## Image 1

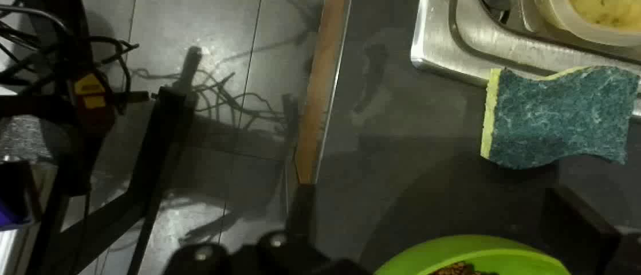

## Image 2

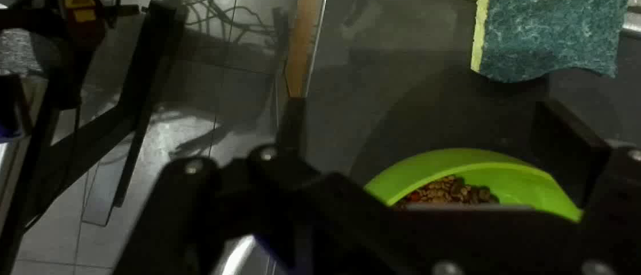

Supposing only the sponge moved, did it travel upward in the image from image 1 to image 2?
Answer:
yes
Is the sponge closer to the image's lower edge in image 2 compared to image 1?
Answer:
no
